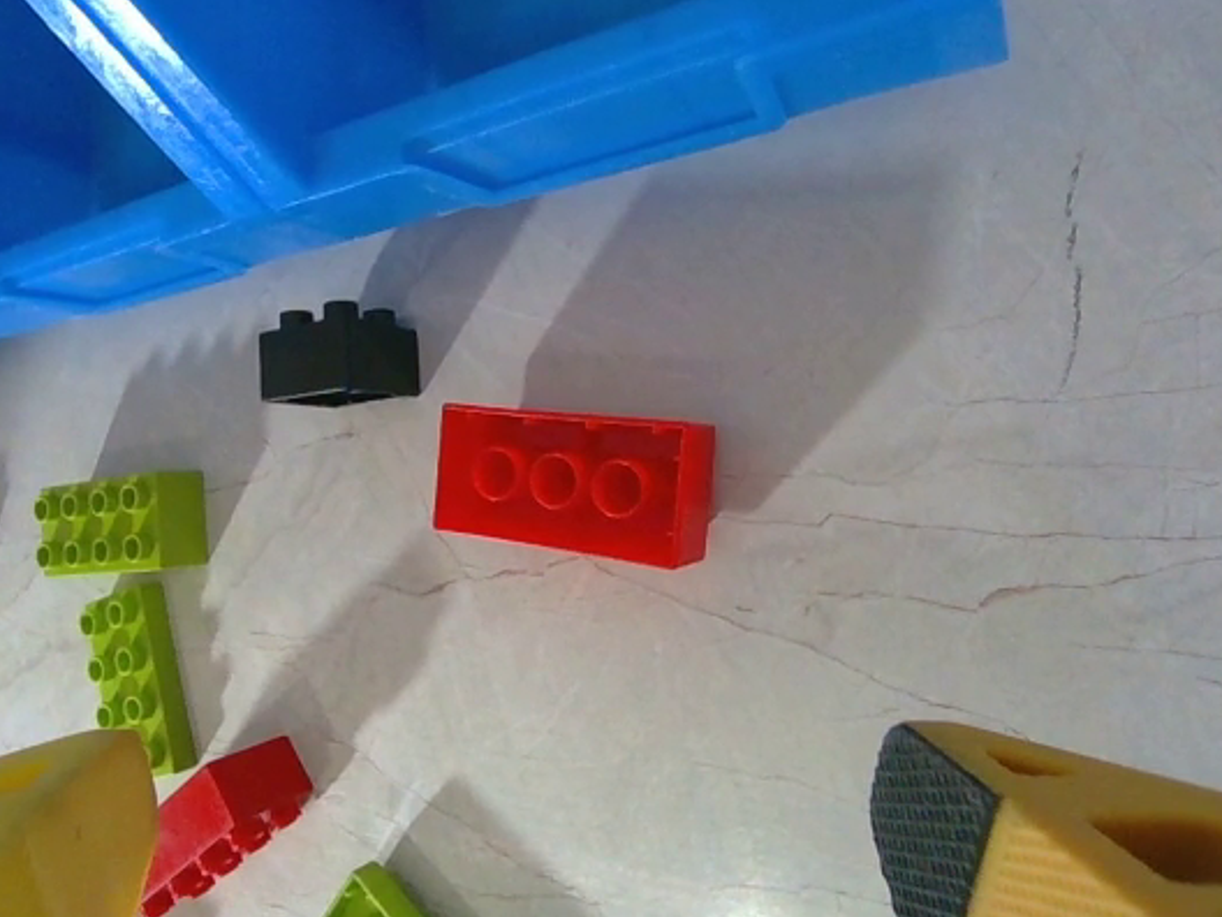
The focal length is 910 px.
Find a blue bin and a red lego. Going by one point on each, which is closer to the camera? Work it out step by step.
Blue bin: pixel (359, 54), depth ≈ 22.9 cm
Red lego: pixel (607, 487), depth ≈ 20.4 cm
Comparison: 20.4 < 22.9
Closer: red lego
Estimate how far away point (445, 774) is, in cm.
25.0
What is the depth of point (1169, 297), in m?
0.168
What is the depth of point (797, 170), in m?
0.205
